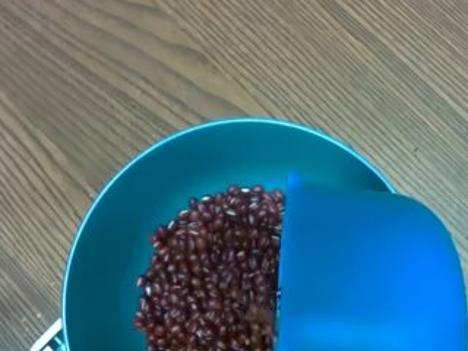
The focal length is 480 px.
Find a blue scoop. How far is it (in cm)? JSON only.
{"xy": [372, 282], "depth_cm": 10.1}
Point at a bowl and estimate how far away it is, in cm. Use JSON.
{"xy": [244, 151], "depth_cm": 24.1}
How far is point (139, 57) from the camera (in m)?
0.331
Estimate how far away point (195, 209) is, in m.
0.269
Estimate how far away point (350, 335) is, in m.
0.097
